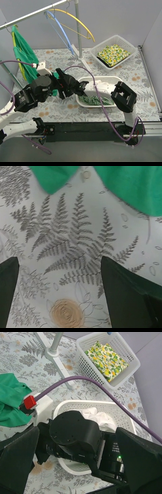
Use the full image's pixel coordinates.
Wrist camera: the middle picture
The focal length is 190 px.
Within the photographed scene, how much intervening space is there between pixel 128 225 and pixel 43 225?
3.60 inches

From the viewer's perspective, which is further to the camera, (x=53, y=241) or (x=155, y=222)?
(x=53, y=241)

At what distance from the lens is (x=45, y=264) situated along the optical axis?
8.52 inches

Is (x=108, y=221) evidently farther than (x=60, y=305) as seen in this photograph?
No

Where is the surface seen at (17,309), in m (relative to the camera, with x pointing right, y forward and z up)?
(-0.082, 0.235, -0.080)

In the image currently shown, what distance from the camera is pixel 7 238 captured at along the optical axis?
22.2 centimetres

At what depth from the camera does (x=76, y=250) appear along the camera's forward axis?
0.206 meters

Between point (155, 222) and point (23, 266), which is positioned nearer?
point (155, 222)

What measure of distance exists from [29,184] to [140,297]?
0.175 meters

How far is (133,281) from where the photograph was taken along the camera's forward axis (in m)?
0.098

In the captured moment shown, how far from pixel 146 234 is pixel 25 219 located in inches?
5.22

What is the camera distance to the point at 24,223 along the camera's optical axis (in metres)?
0.214

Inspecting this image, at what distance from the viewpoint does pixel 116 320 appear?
11.5cm

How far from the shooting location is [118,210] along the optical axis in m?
0.190

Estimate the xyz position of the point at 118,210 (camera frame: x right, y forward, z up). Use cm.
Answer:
(3.8, 19.0, 3.7)

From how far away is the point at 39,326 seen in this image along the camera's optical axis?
0.762 ft

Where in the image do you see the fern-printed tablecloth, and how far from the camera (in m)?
(66, 240), 0.206 m

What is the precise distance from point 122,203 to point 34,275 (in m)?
0.130
